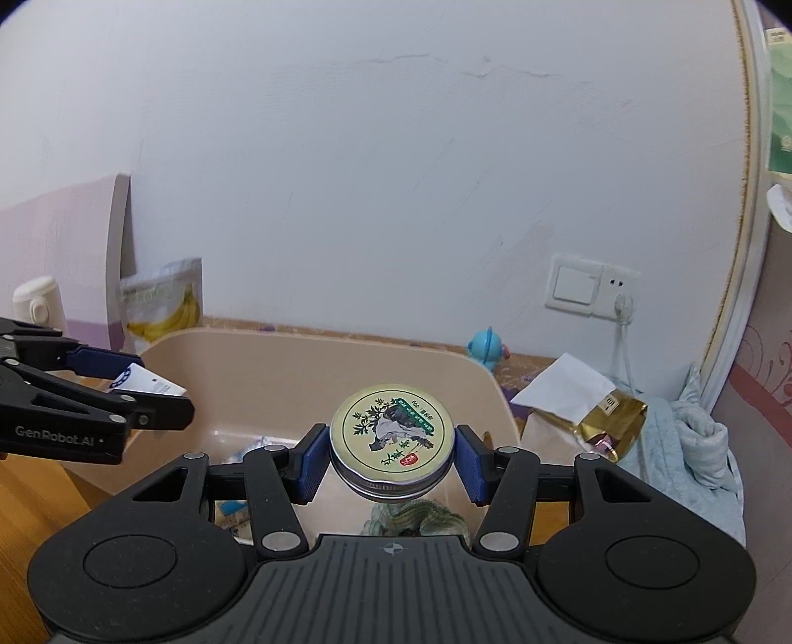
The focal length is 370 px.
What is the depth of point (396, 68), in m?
0.432
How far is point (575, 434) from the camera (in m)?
0.312
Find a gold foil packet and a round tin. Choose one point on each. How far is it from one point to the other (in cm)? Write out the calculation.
Gold foil packet: at (609, 430), depth ≈ 31.0 cm
Round tin: at (391, 434), depth ≈ 13.1 cm
Offset across the image ≈ 21.6 cm
Depth offset = 31.0 - 13.1 = 17.9 cm
Distance = √(offset across the image² + depth offset²) = √(21.6² + 17.9²) = 28.1 cm
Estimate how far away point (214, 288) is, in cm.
61.7
